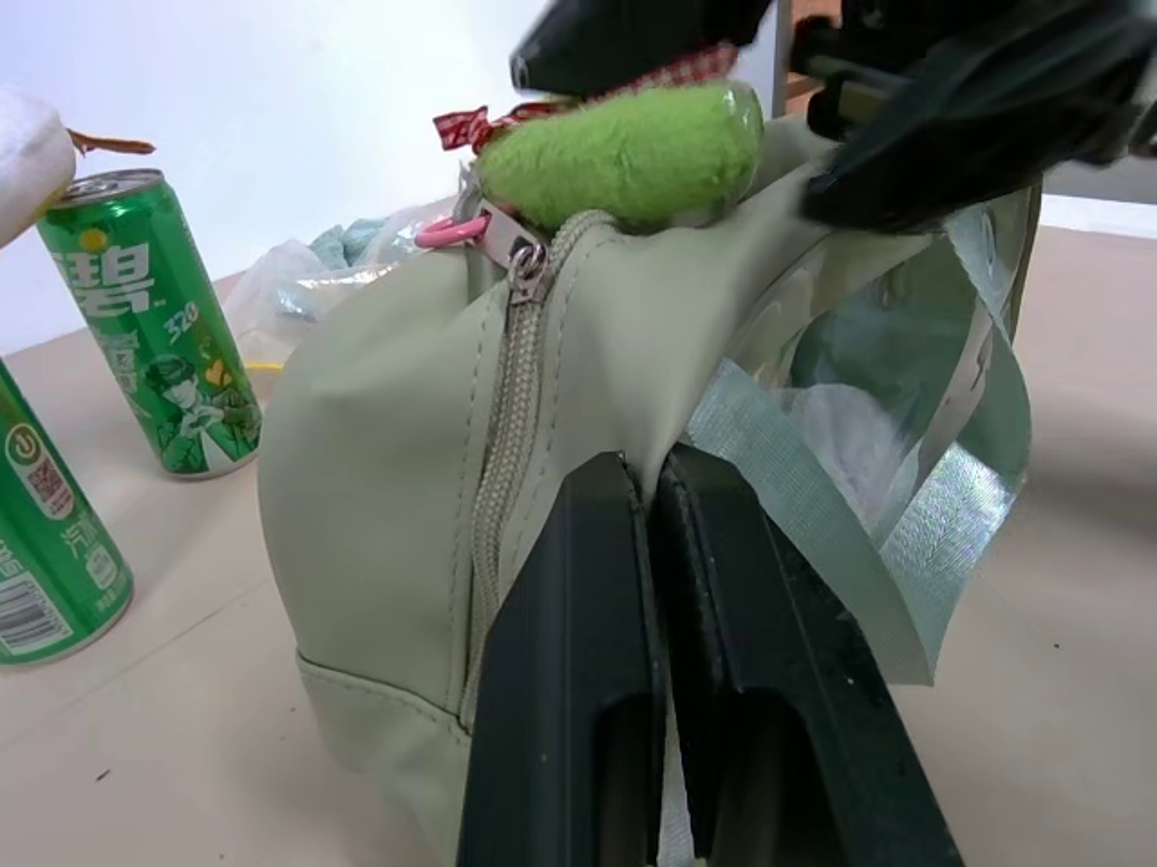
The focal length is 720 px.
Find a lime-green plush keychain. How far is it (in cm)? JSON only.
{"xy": [657, 154], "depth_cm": 12.4}
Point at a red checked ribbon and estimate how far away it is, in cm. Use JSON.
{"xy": [463, 127], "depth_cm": 16.1}
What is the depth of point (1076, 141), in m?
0.118
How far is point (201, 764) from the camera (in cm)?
22.5
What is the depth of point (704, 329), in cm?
10.5
